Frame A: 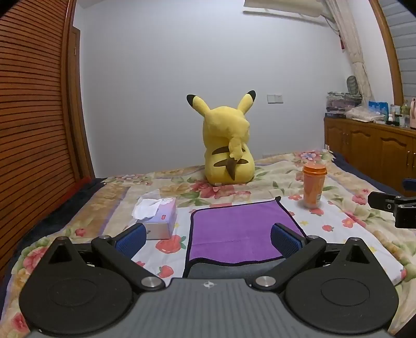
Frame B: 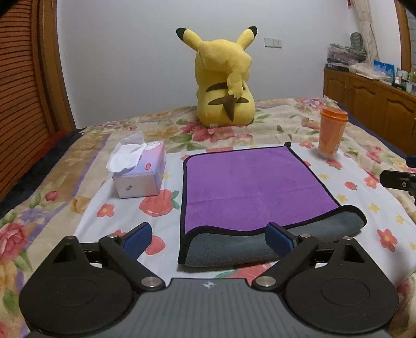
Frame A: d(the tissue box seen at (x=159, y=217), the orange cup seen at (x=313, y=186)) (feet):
1.5
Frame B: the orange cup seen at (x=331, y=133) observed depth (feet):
1.4
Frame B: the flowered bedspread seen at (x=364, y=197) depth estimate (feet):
1.1
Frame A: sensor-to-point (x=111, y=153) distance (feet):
6.0
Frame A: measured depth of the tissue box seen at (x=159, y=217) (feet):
1.6
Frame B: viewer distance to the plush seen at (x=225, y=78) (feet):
2.1
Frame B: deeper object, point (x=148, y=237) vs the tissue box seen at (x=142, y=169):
tissue box seen at (x=142, y=169)
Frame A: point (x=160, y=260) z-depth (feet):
1.4
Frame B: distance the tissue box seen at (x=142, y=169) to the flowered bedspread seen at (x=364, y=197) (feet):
1.6
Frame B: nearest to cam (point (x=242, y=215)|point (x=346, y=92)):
point (x=242, y=215)
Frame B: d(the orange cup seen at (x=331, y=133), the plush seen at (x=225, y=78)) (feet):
1.4
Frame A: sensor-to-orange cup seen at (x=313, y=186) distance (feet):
1.8
